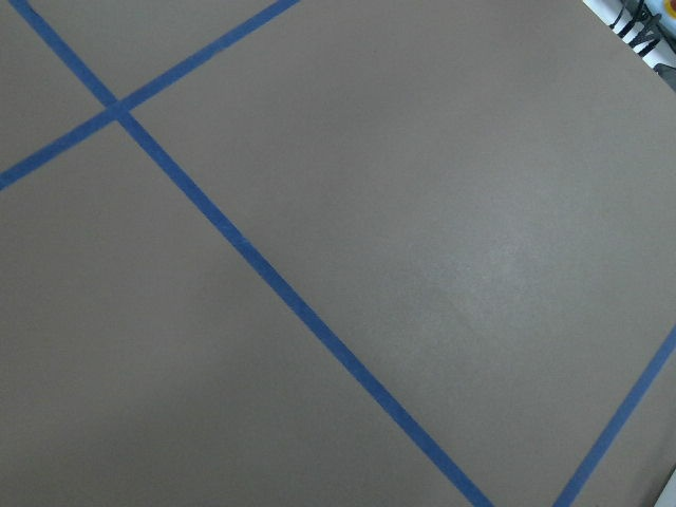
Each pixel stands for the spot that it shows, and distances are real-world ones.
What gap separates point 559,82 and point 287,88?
23.9 cm

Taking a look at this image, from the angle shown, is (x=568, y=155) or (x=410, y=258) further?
(x=568, y=155)

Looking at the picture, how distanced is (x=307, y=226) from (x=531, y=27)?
28.3cm

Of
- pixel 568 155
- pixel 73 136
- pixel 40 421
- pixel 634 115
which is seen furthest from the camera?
pixel 634 115

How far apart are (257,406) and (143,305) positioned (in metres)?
0.092

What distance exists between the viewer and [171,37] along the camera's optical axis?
352 millimetres

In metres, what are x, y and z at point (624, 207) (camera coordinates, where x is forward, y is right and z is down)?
(0.402, 0.235, -0.037)

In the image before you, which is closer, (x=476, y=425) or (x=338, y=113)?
(x=476, y=425)

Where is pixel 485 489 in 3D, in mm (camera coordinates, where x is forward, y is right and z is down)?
(313, 94, 152)

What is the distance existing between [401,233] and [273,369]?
13.0 centimetres

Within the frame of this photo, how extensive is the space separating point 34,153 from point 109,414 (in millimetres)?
169

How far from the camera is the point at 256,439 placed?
29.1 centimetres

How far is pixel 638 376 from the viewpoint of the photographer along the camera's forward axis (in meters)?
0.361

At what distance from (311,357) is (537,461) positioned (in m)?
0.167

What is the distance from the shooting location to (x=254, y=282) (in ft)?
1.037

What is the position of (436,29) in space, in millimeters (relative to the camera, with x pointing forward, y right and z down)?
(409, 82, -187)

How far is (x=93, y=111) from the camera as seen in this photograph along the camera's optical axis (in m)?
0.324

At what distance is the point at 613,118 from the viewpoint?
42.6 centimetres

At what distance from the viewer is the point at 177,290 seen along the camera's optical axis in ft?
0.997

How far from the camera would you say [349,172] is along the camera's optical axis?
0.354m

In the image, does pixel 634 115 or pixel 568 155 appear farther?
pixel 634 115

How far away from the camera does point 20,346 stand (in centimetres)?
27.6

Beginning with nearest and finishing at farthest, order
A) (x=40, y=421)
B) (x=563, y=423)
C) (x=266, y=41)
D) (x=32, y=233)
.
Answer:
(x=40, y=421), (x=32, y=233), (x=563, y=423), (x=266, y=41)
